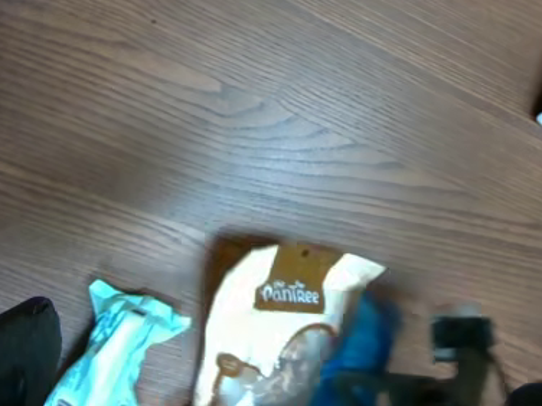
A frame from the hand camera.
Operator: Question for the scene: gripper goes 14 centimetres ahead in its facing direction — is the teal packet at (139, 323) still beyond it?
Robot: yes
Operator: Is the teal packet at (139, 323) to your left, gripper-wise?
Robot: yes
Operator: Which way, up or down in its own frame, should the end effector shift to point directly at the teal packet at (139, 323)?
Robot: down
